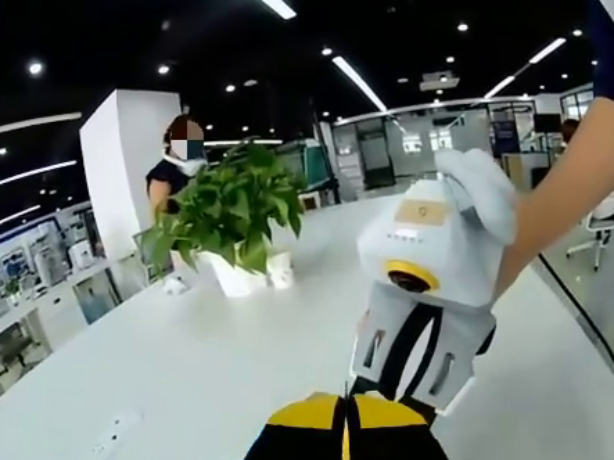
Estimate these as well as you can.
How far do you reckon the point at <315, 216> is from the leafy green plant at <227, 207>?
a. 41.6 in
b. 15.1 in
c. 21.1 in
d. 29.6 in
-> a.
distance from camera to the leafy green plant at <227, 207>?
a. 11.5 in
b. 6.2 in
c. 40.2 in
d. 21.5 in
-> d.
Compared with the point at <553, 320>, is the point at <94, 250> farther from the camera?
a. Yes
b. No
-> a.
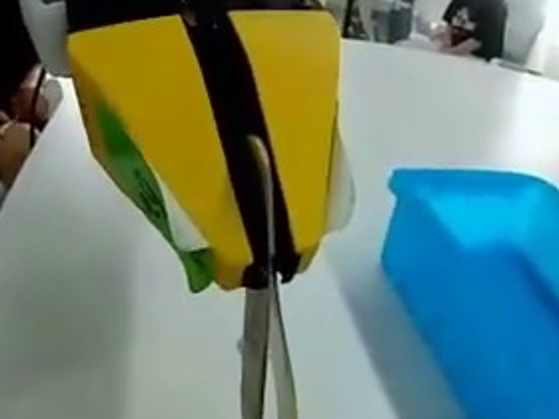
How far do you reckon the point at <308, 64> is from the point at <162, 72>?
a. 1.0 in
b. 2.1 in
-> a.
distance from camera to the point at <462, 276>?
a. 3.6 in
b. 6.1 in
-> b.
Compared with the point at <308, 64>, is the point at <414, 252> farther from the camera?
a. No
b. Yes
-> b.
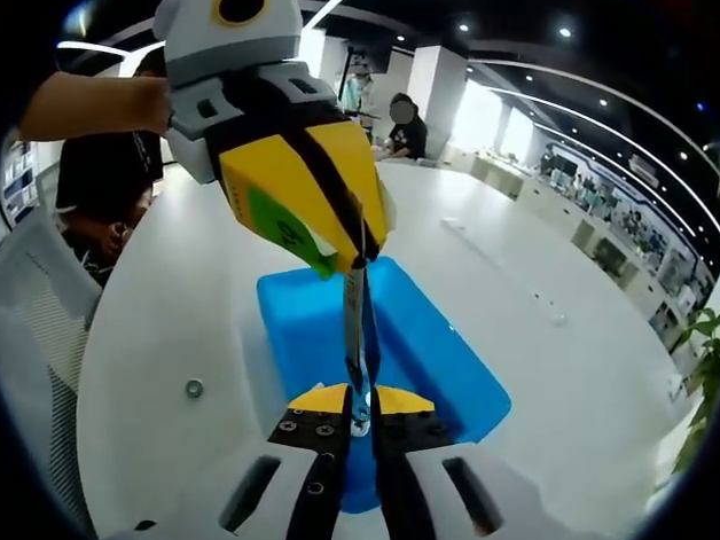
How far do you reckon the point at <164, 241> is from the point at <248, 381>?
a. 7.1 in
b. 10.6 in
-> b.
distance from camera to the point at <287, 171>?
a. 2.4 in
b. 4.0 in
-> a.
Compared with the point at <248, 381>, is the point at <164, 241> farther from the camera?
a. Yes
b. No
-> a.
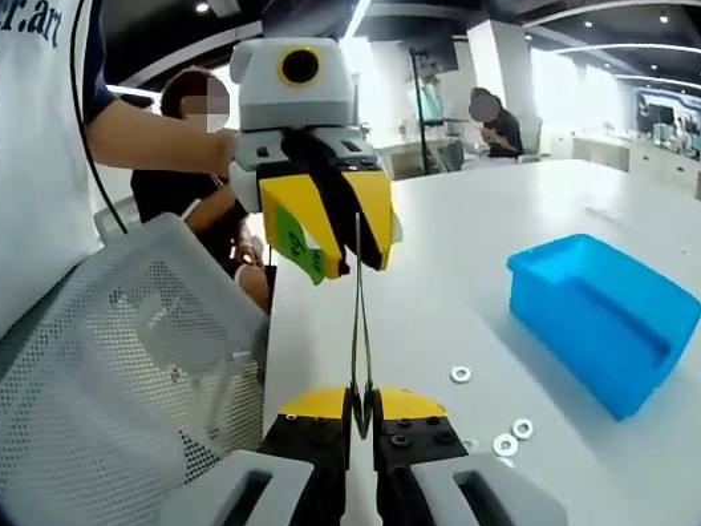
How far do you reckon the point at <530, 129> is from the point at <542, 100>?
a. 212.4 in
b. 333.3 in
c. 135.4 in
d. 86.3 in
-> d.
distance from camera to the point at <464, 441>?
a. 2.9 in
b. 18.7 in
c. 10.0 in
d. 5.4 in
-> d.
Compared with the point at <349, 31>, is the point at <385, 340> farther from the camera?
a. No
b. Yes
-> a.
